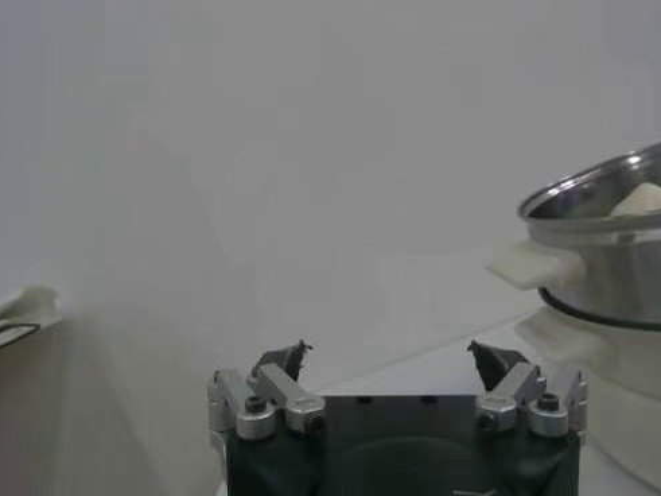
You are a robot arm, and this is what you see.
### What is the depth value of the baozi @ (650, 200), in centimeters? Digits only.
36.9

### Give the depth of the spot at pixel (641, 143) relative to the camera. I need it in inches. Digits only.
24.8

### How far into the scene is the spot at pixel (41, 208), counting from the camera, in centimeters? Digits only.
68.6

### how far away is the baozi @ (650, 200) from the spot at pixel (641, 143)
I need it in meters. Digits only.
0.341

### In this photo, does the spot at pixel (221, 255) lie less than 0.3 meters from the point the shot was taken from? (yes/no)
no

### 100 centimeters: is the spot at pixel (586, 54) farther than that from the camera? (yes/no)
no

